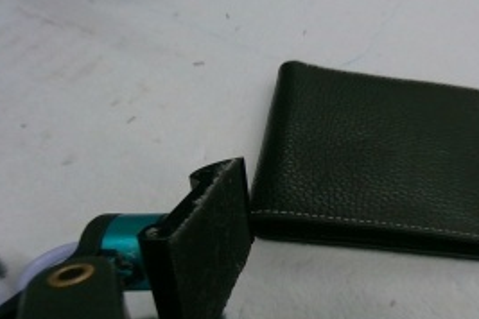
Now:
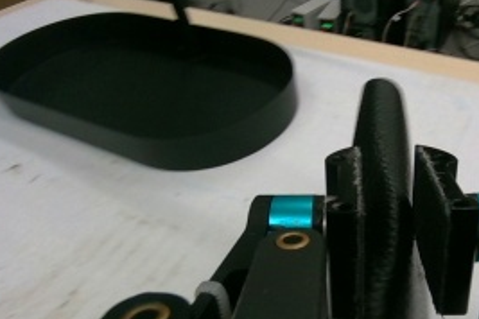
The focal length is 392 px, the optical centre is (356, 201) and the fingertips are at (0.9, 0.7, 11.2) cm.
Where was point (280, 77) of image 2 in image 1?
out of view
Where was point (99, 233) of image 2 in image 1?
out of view
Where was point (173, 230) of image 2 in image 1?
[85, 33]
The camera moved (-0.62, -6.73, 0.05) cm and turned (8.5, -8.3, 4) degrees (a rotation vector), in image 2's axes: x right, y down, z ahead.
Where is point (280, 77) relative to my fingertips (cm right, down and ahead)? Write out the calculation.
Same point in image 1: out of view, so can't triangulate
Depth by eye ≈ 33.8 cm
Right of the camera = (x − centre x) × depth / focal length = (280 − 356) × 33.8 / 392 = -6.6 cm
Down from the camera = (y − centre y) × depth / focal length = (77 − 201) × 33.8 / 392 = -10.7 cm
From the fingertips = (right, down, depth) − fingertips = (-6.6, -10.7, 33.8) − (0.9, 0.7, 11.2) = (-7.5, -11.4, 22.6) cm
Between the fingers? no
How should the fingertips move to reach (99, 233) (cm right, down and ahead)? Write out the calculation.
Same point in image 1: out of view, so can't triangulate
Depth by eye ≈ 24.3 cm
Right of the camera ≈ -16.1 cm
Down from the camera ≈ 2.0 cm
From the fingertips = (right, down, depth) − fingertips = (-16.1, 2.0, 24.3) − (0.9, 0.7, 11.2) = (-17.0, 1.3, 13.1) cm
Between the fingers? no
